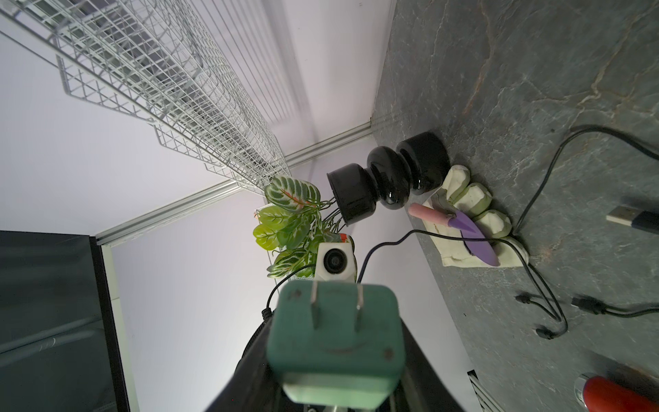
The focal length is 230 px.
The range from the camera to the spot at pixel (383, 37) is 448 millimeters.
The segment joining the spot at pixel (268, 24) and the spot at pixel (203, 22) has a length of 91 millimeters.
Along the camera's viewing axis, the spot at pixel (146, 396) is 709 millimeters out.
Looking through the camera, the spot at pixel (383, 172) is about 362 millimeters away.
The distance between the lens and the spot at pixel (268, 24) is 355 millimeters.
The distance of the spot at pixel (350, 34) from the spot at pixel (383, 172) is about 252 millimeters.
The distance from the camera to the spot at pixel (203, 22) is 323 millimeters.
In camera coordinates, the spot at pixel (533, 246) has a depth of 255 millimeters.
